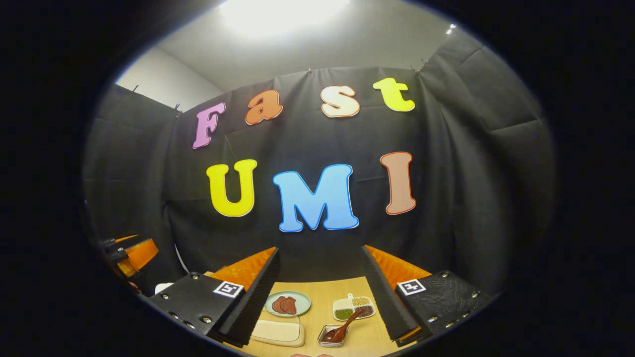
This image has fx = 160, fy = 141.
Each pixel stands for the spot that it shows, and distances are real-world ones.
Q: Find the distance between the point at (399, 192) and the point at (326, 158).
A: Just about 13.9 inches.
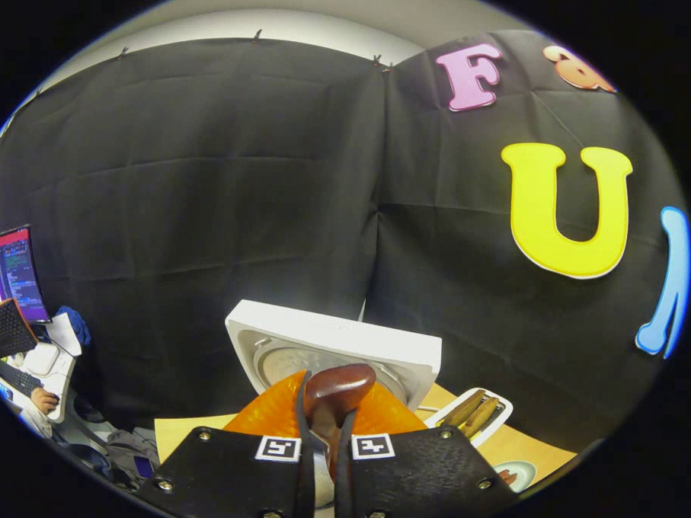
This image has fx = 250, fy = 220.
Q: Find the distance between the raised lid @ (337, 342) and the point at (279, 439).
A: Just about 5.3 inches.
